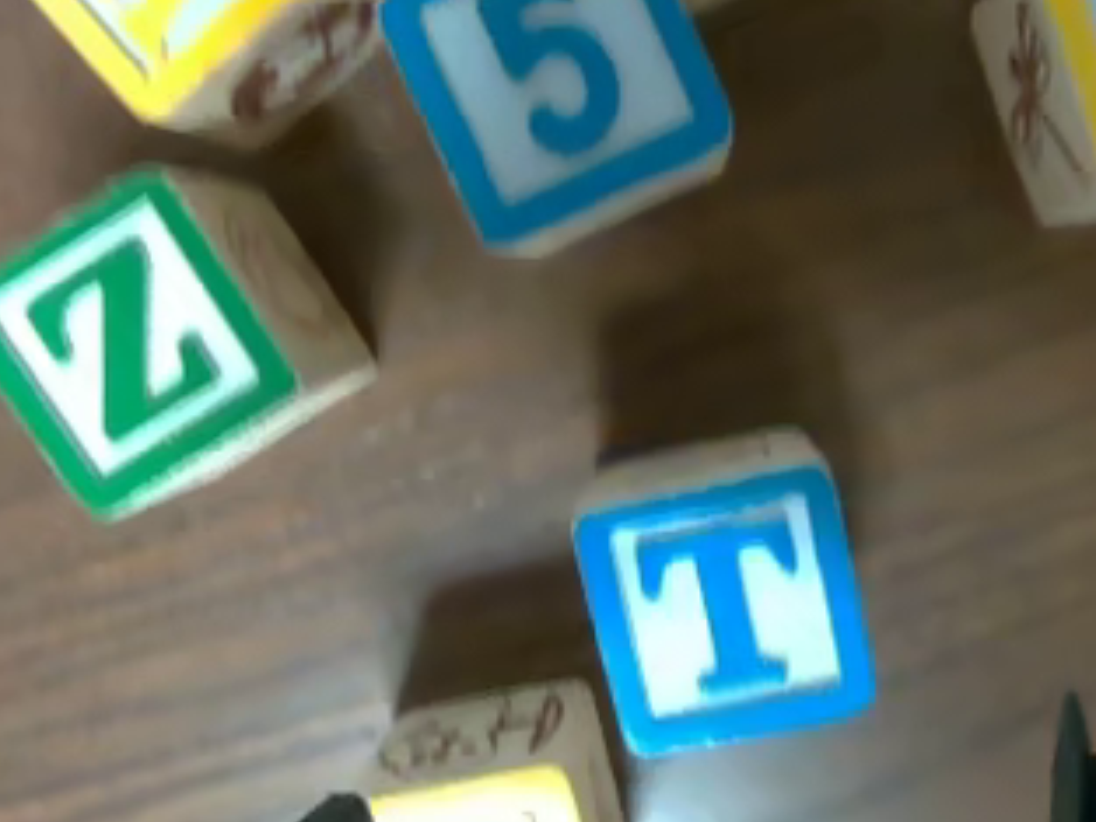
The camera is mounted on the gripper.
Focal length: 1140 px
A grasp on the blue block at pixel (x=719, y=564) requires a jaw opening of about 30 mm.
